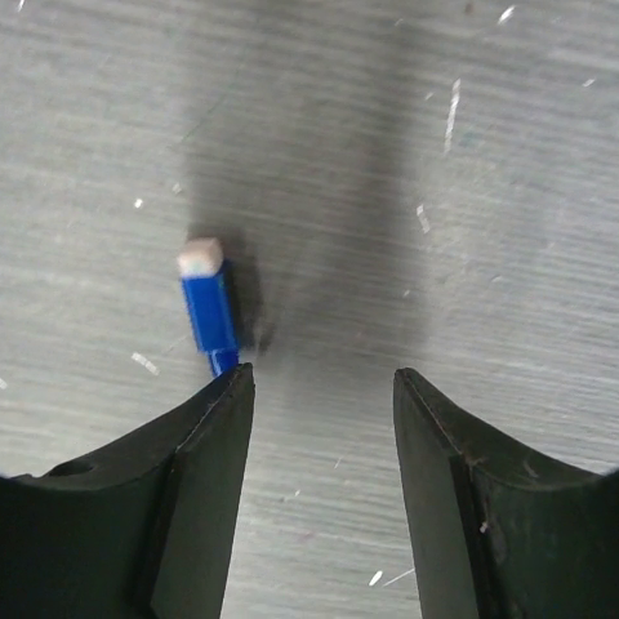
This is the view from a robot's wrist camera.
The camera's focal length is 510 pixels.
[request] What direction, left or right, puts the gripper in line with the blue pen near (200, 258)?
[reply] left
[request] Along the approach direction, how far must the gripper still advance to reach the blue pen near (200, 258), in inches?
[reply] 0.6 in
